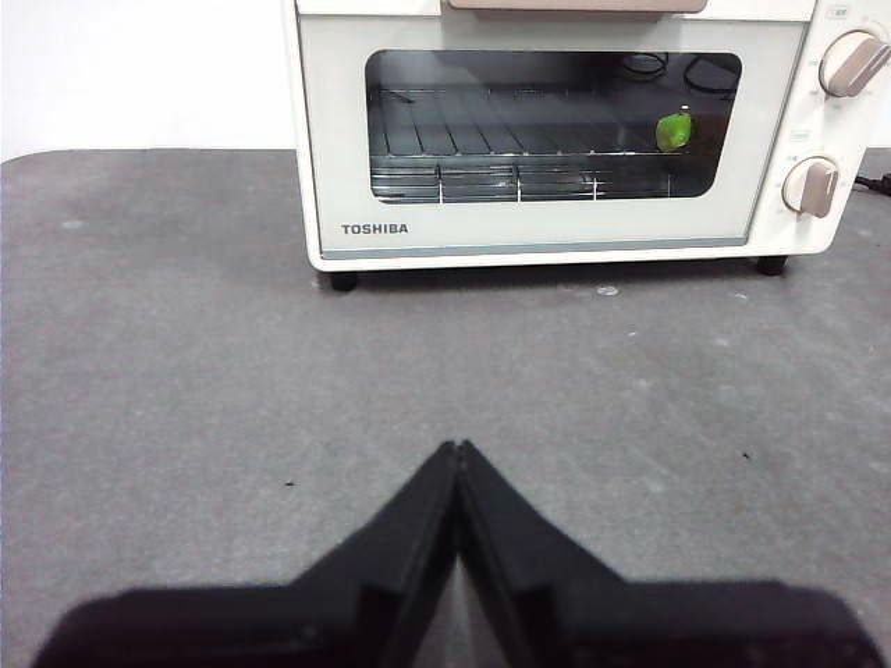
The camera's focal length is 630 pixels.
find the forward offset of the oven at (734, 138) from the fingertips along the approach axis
About 31.3 cm.
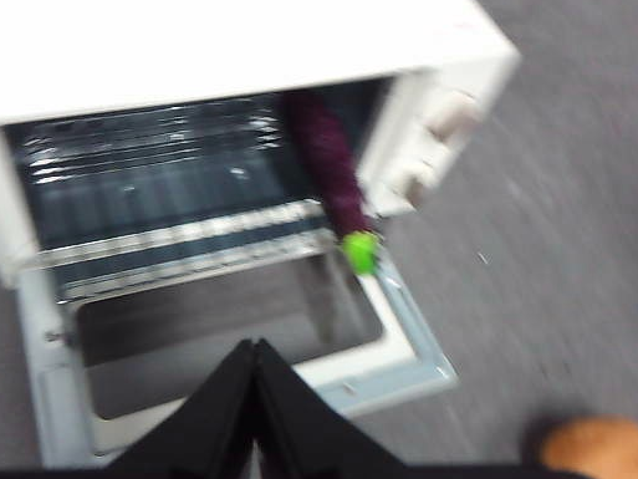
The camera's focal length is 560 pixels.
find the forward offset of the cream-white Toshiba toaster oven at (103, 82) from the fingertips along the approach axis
About 21.7 cm.
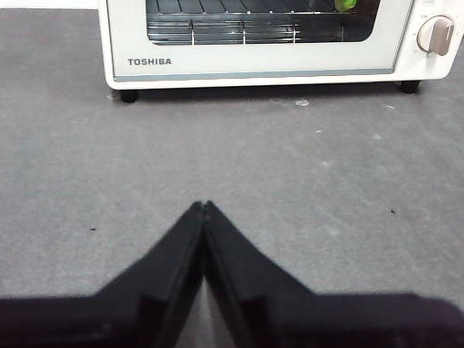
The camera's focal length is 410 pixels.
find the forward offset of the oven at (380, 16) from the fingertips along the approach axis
About 31.6 cm.
